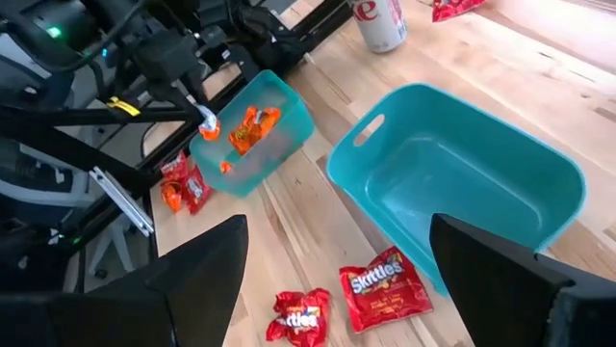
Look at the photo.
Input: Between point (492, 14) and point (395, 121), what's closest to the camera?
Output: Point (395, 121).
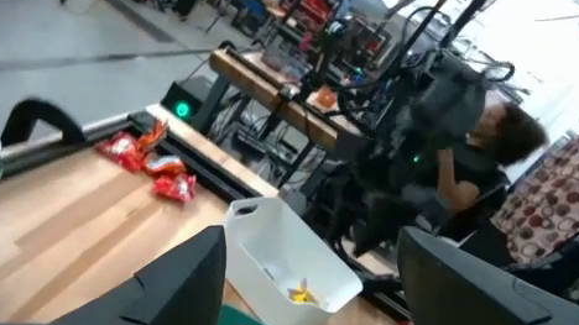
Input: Between point (109, 208) and point (173, 194), what's closest to the camera?
Output: Point (109, 208).
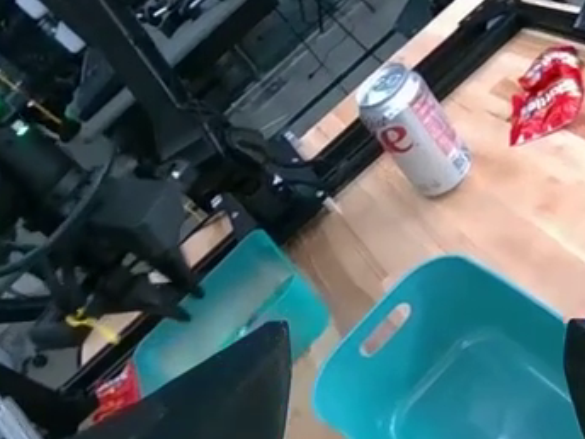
Input: Between point (415, 201) and point (514, 325), what's closest to the camera?
Output: Point (514, 325).
